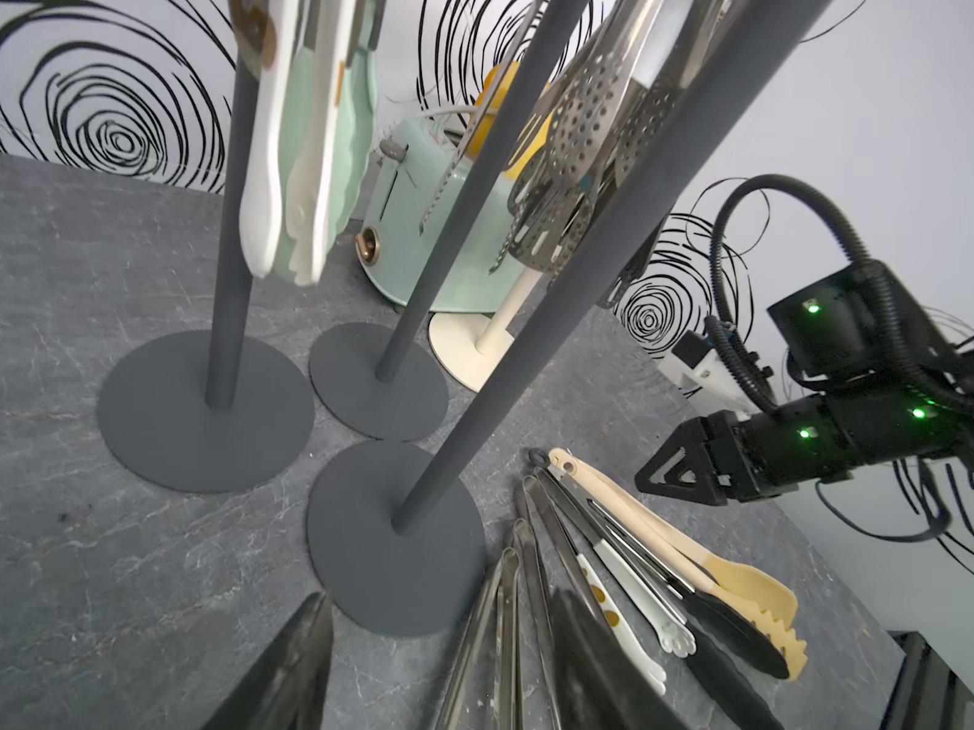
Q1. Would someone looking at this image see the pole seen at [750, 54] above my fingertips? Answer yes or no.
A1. Yes.

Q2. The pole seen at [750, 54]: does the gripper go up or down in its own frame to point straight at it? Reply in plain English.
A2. In the gripper frame, the vertical direction toward the pole seen at [750, 54] is up.

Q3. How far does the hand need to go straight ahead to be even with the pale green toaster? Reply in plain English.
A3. In the pointing direction, the distance still to close between the jaws and the pale green toaster is 38.0 centimetres.

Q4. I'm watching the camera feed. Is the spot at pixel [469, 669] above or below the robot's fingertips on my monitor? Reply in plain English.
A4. In the photo, the spot at pixel [469, 669] is below the robot's fingertips.

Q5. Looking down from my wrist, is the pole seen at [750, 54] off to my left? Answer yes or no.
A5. No

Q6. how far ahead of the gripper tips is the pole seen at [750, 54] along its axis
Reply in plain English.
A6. Along the tool axis, the pole seen at [750, 54] sits beyond the tool tip by 8.1 centimetres.

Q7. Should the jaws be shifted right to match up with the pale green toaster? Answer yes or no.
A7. No

